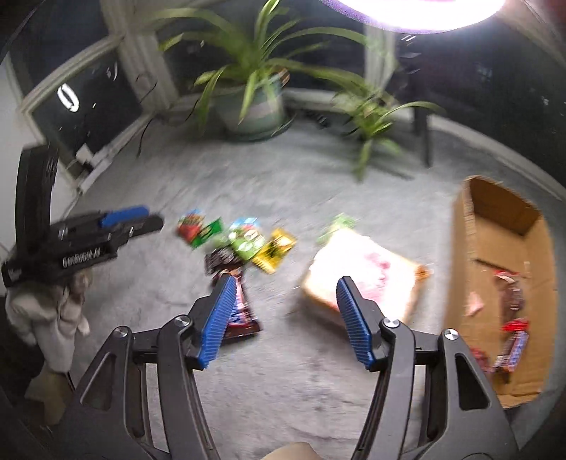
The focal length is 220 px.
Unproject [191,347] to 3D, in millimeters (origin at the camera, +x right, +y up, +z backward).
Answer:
(-32, -43, -61)

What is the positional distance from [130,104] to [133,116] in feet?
0.163

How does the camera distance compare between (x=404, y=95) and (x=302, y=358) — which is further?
(x=404, y=95)

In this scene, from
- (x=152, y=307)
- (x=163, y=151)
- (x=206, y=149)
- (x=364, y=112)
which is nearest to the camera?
(x=152, y=307)

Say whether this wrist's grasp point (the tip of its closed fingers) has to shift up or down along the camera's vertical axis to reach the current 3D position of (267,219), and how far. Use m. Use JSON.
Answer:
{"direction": "up", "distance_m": 0.042}

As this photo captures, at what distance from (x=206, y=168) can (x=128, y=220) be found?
0.739 feet

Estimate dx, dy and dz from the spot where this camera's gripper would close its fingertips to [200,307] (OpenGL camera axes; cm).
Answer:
(-3.7, 0.1, 4.6)

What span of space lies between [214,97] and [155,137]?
0.317 metres

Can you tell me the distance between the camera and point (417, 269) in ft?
0.587

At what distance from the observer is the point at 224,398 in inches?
6.32

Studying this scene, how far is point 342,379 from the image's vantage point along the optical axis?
0.527ft

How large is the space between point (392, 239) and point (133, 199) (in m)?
0.455

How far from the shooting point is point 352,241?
210 millimetres

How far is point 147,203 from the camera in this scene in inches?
13.56

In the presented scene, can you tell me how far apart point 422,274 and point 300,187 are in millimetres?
196

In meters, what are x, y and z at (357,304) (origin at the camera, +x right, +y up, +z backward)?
(0.033, -0.036, -0.089)

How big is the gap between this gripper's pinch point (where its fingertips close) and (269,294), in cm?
10.3

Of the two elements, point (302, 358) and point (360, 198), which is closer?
point (302, 358)

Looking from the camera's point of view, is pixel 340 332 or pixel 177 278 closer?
pixel 340 332

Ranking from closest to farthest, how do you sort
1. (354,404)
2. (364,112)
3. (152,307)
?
1. (354,404)
2. (152,307)
3. (364,112)

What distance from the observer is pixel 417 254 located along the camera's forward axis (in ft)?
0.718

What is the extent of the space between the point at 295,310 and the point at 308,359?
5.4cm

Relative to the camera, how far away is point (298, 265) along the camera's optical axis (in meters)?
0.238

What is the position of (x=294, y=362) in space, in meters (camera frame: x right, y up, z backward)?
(0.010, -0.133, -0.178)

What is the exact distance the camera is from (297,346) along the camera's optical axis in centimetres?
18.8

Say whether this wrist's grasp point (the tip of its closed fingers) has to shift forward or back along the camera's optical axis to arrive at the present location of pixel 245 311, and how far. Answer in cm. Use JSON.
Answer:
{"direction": "forward", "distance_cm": 7.3}

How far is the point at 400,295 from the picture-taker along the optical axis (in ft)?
0.555
